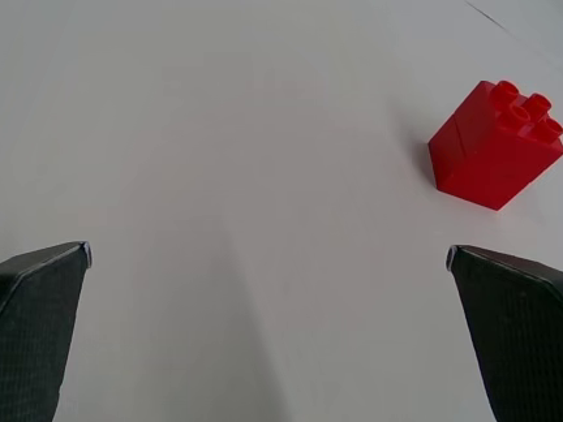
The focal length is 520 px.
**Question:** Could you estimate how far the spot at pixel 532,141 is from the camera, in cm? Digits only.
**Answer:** 20.3

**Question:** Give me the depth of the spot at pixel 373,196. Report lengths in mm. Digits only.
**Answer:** 200

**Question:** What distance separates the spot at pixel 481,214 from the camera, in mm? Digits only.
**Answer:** 220

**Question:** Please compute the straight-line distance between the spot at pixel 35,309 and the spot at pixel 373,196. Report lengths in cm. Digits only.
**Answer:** 14.7

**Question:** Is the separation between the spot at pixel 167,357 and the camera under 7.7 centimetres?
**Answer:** No.

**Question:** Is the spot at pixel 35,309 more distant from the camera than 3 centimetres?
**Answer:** Yes.

